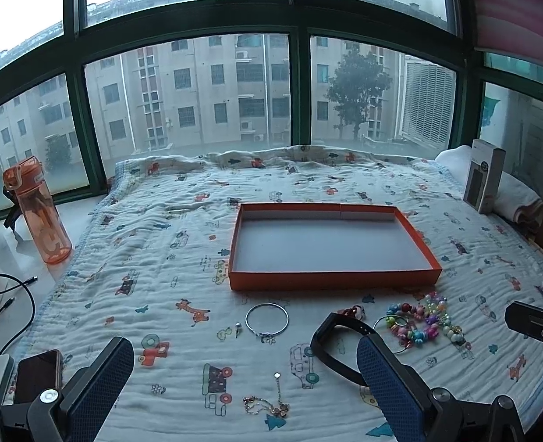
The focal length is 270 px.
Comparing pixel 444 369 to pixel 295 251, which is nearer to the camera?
pixel 444 369

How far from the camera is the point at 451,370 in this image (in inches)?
8.64

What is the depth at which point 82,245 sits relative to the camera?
0.435m

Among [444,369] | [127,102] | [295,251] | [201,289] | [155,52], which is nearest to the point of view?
[444,369]

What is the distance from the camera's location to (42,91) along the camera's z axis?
0.522 m

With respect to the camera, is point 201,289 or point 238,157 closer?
point 201,289

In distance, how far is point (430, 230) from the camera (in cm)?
48.1

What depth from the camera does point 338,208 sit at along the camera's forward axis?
0.499 meters

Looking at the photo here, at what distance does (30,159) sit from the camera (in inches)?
13.22

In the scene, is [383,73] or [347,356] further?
[383,73]

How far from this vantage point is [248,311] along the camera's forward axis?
308 mm

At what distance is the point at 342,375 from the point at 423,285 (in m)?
0.205

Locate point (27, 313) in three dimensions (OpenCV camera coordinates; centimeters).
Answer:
(-40.3, 13.7, 29.0)

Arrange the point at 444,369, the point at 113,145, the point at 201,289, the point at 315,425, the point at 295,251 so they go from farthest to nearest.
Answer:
the point at 113,145
the point at 295,251
the point at 201,289
the point at 444,369
the point at 315,425

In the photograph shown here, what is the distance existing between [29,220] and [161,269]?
0.302 meters

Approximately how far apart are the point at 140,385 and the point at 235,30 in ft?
2.478

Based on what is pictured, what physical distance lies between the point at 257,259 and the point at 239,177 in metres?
0.327

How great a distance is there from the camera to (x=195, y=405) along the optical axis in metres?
0.200

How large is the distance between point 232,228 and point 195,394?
307 mm

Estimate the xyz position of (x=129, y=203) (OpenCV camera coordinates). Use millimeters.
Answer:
(-328, -49, 569)

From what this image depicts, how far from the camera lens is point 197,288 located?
1.126 feet

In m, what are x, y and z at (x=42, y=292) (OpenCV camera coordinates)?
(-0.402, 0.112, 0.336)

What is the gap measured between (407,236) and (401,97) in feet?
1.850
